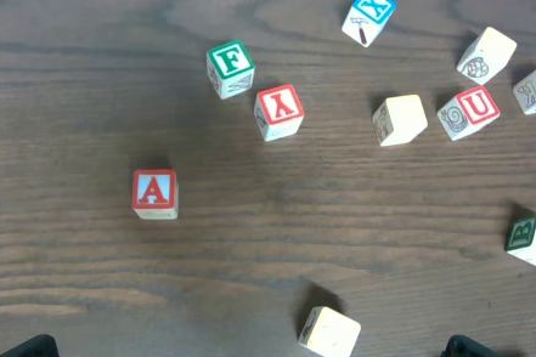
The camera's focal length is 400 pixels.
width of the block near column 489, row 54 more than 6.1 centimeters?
No.
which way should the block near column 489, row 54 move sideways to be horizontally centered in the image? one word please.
left
